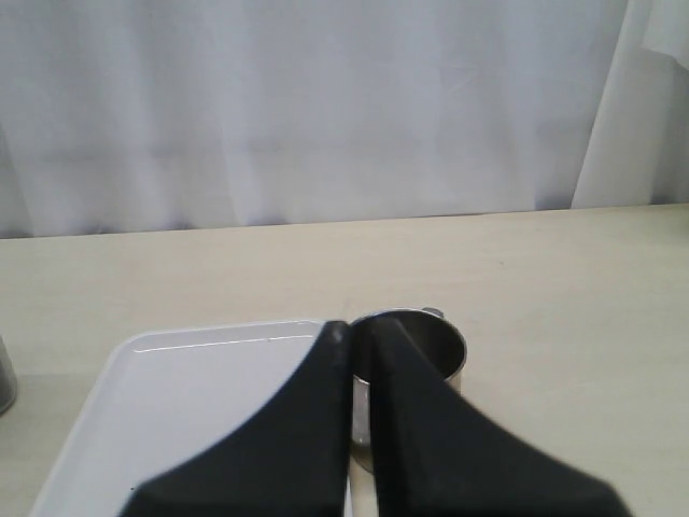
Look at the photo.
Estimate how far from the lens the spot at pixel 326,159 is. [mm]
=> 704
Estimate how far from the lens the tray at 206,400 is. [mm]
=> 432
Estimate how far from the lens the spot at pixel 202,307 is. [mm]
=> 558
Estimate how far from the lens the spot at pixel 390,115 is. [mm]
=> 678
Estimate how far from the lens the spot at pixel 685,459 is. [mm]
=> 361
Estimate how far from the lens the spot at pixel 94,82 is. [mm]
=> 645
